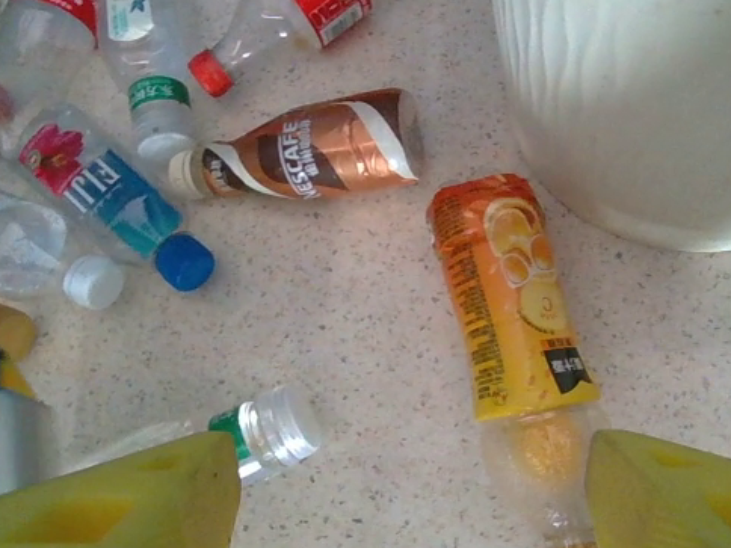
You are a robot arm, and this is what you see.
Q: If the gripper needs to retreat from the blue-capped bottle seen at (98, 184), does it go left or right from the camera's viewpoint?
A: Right
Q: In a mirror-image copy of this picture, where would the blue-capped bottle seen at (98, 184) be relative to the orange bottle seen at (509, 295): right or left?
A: Right
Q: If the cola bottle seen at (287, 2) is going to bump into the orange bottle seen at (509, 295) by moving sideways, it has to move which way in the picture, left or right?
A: Right
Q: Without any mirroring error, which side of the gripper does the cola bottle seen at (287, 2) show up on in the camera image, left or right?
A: Left
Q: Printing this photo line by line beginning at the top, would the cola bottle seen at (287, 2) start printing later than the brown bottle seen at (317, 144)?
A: No
